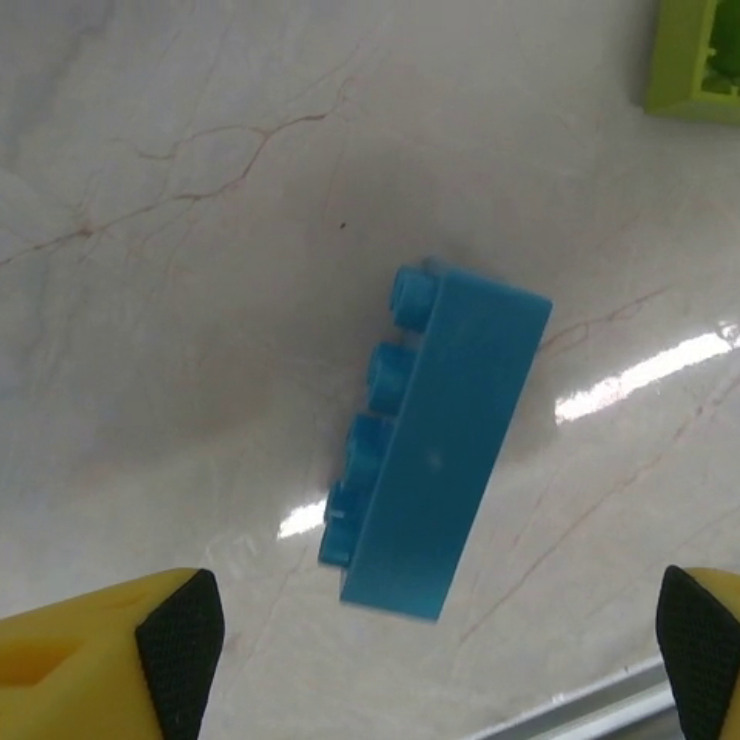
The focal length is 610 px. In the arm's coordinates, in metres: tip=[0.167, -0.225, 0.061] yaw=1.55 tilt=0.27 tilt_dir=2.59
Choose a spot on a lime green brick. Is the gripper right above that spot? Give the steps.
Lime green brick: at (729, 50)
Spot straight below the gripper: (427, 549)
Offset right in the image ~ 0.058 m
Offset up in the image ~ 0.087 m
Image right, in the arm's axes = (cos(yaw), sin(yaw)) = (cos(1.55), sin(1.55)) = (0.021, 1.000)
Image up, in the arm's axes = (-sin(yaw), cos(yaw)) = (-1.000, 0.021)
Move = offset right * image right + offset up * image up = 0.058 * (0.021, 1.000) + 0.087 * (-1.000, 0.021) = (-0.086, 0.060) m
Goal = tip + move = (0.167, -0.225) + (-0.086, 0.060) = (0.081, -0.165) m
Length of the move = sqrt((-0.086)**2 + 0.060**2) = 0.105 m
Lined up (within 0.02 m)? 0.105 >= 0.02, so no
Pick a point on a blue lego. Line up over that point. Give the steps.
Blue lego: at (446, 389)
Spot straight below the gripper: (427, 549)
Offset right in the image ~ 0.003 m
Offset up in the image ~ 0.029 m
Image right, in the arm's axes = (cos(yaw), sin(yaw)) = (cos(1.55), sin(1.55)) = (0.021, 1.000)
Image up, in the arm's axes = (-sin(yaw), cos(yaw)) = (-1.000, 0.021)
Move = offset right * image right + offset up * image up = 0.003 * (0.021, 1.000) + 0.029 * (-1.000, 0.021) = (-0.029, 0.004) m
Goal = tip + move = (0.167, -0.225) + (-0.029, 0.004) = (0.138, -0.221) m
Length of the move = sqrt((-0.029)**2 + 0.004**2) = 0.029 m
Lined up already (within 0.02 m)? 0.029 >= 0.02, so no
